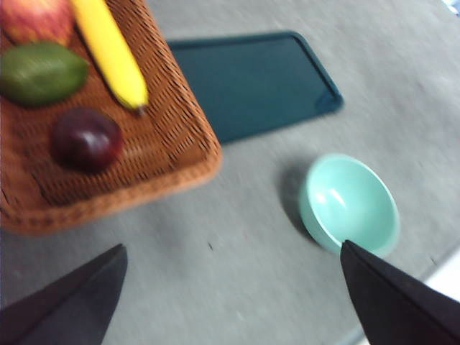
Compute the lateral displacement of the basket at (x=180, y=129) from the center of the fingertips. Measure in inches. I'd say 2.3 in to the left.
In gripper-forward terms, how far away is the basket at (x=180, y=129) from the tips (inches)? Around 9.3 in to go.
